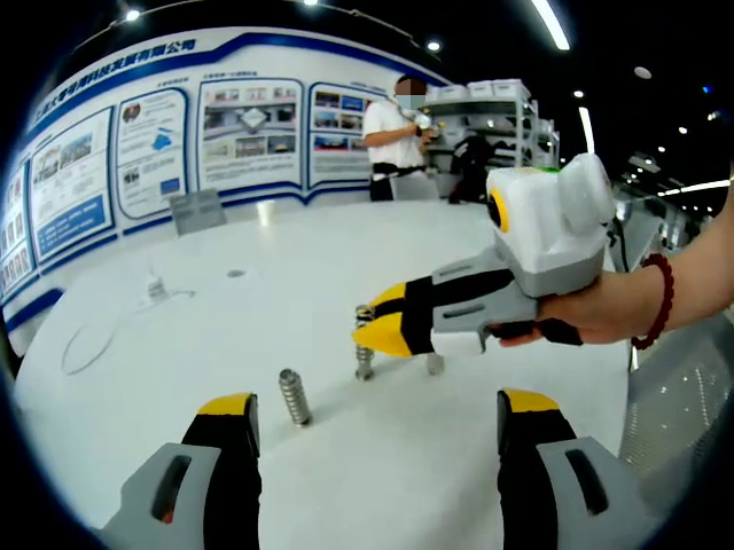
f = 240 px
Measured from the camera, is the surface at (329, 197) farther than the surface at (286, 142)? Return JSON.

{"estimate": true}

Along the viewing direction, how far away is the upright metal pin at pixel (365, 364) (m)? Return JSON.

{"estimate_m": 0.21}

In this picture, how far from the camera is the surface at (541, 122) (m)? Return JSON.

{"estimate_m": 2.17}

